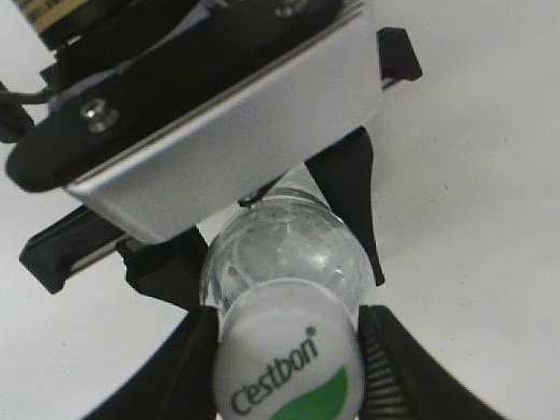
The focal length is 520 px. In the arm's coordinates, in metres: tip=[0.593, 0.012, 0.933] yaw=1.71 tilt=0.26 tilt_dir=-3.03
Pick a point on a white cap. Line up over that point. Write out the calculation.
White cap: pixel (284, 386)
Where the gripper would land: (290, 346)
Offset right in the image ~ -0.002 m
Offset up in the image ~ 0.002 m
Image right, in the arm's axes = (cos(yaw), sin(yaw)) = (cos(1.71), sin(1.71)) = (-0.139, 0.990)
Image up, in the arm's axes = (-sin(yaw), cos(yaw)) = (-0.990, -0.139)
Move = offset right * image right + offset up * image up = -0.002 * (-0.139, 0.990) + 0.002 * (-0.990, -0.139) = (-0.002, -0.002) m
New position = tip + move = (0.593, 0.012) + (-0.002, -0.002) = (0.591, 0.010) m
Length of the move = sqrt((-0.002)**2 + (-0.002)**2) = 0.003 m
Lined up already (within 0.02 m)? 0.003 < 0.02, so yes
